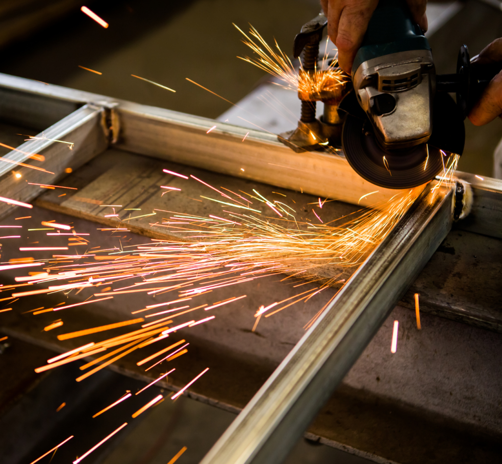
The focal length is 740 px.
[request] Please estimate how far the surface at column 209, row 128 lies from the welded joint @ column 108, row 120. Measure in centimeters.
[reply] 13
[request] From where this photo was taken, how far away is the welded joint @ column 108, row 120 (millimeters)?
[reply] 831
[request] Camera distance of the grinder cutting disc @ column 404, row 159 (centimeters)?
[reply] 67
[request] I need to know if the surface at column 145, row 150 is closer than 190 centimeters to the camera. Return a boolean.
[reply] True
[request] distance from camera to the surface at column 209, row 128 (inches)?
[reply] 31
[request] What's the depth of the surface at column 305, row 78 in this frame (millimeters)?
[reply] 721
